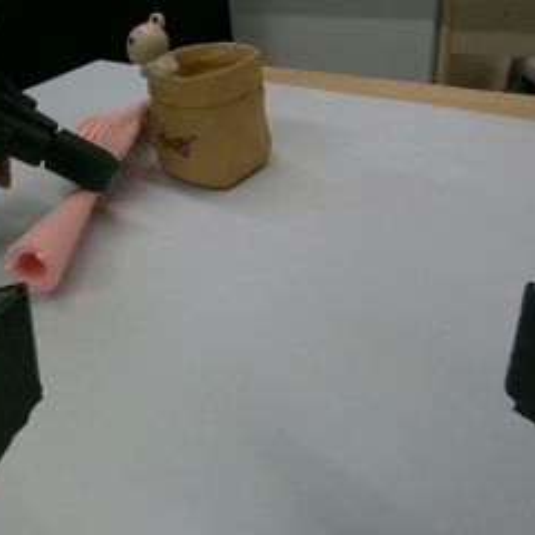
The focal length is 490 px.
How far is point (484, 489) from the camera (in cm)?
15.1
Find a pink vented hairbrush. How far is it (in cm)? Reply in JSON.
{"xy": [117, 128], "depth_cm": 35.3}
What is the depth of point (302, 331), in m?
0.218
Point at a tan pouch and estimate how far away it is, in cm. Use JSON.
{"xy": [208, 128], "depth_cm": 30.3}
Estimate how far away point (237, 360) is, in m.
0.210
